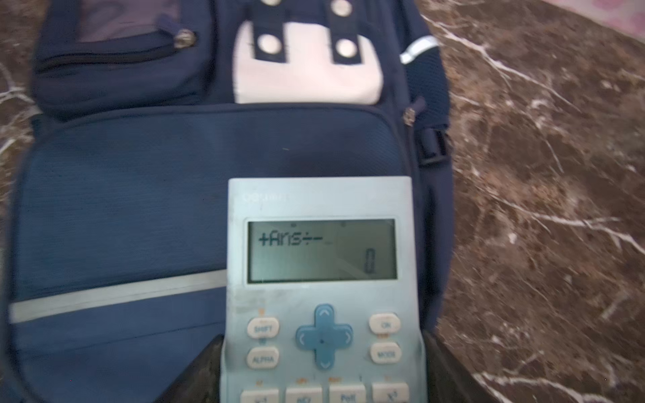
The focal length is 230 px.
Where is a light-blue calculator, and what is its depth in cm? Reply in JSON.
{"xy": [323, 340], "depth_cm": 8.4}
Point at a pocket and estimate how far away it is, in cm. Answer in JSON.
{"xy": [119, 205], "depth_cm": 13.4}
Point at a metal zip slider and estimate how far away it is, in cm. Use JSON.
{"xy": [184, 38], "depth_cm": 16.3}
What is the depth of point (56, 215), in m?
0.127
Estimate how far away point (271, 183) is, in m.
0.091
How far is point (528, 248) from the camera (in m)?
0.247
